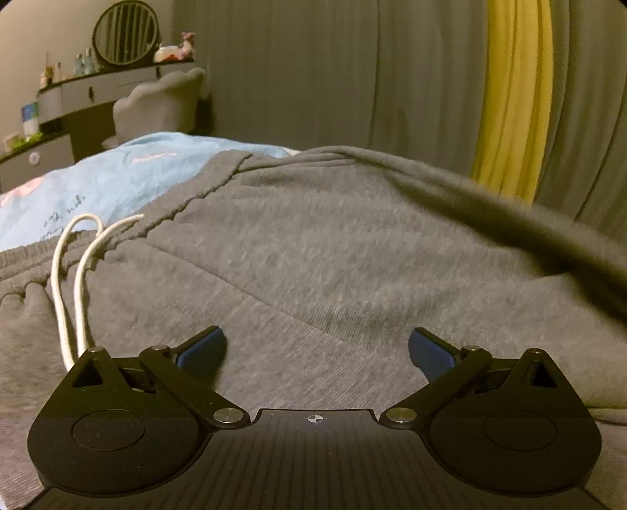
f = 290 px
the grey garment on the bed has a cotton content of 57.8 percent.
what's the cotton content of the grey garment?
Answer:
the grey garment's cotton content is 57.8 percent.
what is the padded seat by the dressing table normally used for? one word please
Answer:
sitting
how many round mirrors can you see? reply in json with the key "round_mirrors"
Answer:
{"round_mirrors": 1}
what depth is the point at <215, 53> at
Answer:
109.4 centimetres
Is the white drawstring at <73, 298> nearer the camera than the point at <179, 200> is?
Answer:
Yep
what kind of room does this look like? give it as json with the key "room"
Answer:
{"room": "bedroom"}
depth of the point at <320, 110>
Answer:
103.6 centimetres
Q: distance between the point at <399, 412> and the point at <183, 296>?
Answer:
12.4 centimetres
